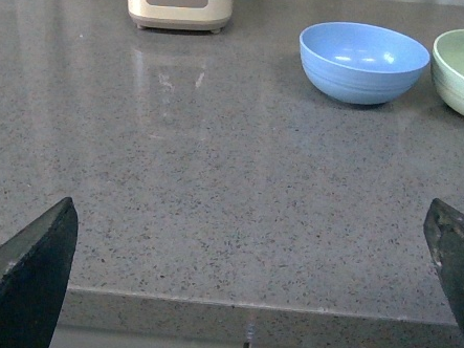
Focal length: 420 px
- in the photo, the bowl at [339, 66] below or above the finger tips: above
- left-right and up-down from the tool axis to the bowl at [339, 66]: 4.5 inches to the right, 3.1 inches down
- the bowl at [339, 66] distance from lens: 15.4 inches
